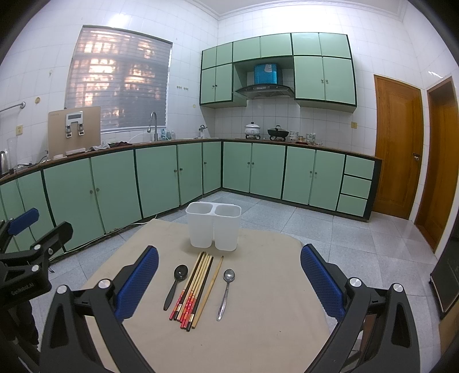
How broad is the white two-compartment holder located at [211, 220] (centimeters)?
14
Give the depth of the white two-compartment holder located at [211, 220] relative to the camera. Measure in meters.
0.47
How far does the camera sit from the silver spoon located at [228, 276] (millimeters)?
399
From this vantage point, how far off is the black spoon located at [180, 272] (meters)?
0.39
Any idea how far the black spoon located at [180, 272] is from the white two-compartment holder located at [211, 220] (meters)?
0.16
